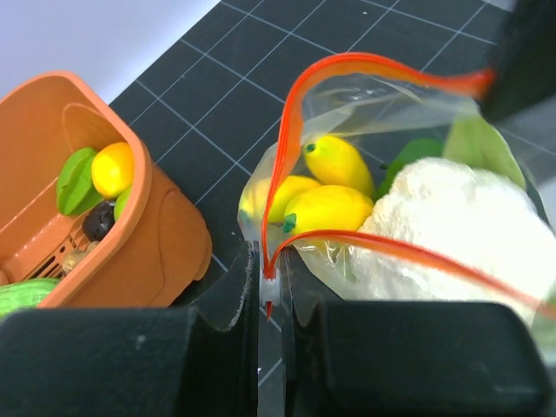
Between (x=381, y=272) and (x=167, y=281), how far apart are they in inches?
9.08

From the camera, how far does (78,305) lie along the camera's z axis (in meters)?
0.265

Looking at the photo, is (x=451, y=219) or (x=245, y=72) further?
(x=245, y=72)

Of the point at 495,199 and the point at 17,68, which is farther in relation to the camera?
the point at 17,68

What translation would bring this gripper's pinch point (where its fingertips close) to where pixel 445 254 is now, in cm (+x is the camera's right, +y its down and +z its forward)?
(8.4, 0.3, 1.5)

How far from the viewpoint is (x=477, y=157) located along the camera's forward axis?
0.186m

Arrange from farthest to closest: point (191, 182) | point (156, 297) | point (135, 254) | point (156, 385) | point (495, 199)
point (191, 182) > point (156, 297) > point (135, 254) > point (495, 199) > point (156, 385)

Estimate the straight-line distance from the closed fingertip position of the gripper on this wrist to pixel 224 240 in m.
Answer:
0.269

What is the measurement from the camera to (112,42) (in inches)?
22.09

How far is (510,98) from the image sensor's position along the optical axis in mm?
120

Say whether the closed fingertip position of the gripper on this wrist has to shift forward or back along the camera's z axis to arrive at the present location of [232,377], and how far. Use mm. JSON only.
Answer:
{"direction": "back", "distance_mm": 92}

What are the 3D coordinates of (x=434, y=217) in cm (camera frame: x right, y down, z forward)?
(7.9, 0.4, 17.2)

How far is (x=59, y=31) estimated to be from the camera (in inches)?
19.96

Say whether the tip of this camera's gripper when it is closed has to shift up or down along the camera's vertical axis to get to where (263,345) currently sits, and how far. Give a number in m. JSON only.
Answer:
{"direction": "down", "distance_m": 0.119}

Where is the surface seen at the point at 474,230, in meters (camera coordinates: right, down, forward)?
(0.096, 0.010, 0.166)

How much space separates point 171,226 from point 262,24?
1.349 feet

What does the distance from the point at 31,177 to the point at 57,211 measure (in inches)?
2.40

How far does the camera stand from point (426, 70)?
425mm

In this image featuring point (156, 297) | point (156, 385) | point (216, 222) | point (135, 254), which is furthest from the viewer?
point (216, 222)

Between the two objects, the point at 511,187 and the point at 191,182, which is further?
the point at 191,182

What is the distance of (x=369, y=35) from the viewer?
1.572 ft

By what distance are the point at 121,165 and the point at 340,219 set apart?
0.996ft

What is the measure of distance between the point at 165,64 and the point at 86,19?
12.9 centimetres

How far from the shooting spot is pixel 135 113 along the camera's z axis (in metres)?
0.559

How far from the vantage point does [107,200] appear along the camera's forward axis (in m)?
0.399

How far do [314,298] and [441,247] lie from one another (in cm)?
10.6

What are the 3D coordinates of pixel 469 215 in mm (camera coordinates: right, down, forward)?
(95, 2, 169)
